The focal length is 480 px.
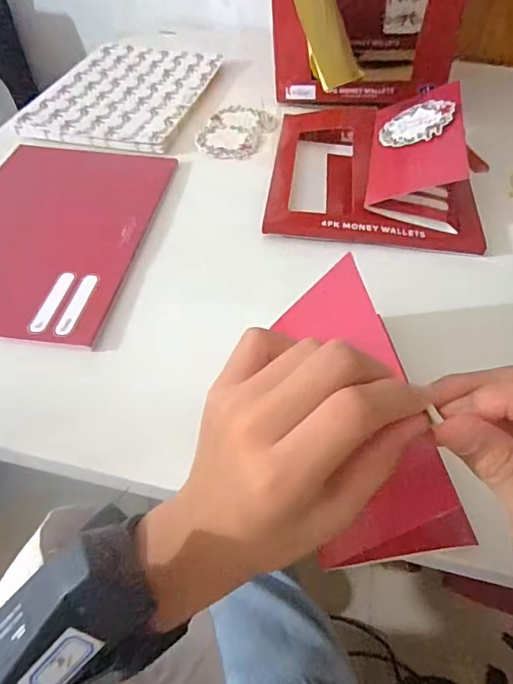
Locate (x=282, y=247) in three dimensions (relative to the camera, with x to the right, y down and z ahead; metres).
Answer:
(0.022, -0.083, 0.420)

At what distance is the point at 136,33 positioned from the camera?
0.807 m

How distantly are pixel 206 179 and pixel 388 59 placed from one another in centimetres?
39.2

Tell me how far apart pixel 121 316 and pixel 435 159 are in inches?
12.25

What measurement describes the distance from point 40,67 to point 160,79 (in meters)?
0.394

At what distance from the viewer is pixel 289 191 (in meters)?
0.460

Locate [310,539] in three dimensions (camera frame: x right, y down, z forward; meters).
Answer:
(0.020, 0.074, 0.180)

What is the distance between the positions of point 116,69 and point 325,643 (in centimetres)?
70.5

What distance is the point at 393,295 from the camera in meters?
0.381

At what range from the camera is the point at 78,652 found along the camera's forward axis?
0.153 metres

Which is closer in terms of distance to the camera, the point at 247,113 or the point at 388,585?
the point at 247,113

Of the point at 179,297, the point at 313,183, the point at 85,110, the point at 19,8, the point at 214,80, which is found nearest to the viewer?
the point at 179,297

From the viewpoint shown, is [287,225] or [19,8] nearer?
[287,225]

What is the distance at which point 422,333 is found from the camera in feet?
1.213

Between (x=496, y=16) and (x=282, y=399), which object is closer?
(x=282, y=399)

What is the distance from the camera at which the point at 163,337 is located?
1.219 feet

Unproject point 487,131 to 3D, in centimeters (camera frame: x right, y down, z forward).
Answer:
(27.6, -25.2, 57.6)

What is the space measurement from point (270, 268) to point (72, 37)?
0.723 m

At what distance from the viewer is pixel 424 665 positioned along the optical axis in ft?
2.306

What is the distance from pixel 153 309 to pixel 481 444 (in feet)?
0.899

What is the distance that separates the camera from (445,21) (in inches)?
20.27

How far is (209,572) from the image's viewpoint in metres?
0.197

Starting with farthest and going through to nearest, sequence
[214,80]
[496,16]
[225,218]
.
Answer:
[496,16] → [214,80] → [225,218]
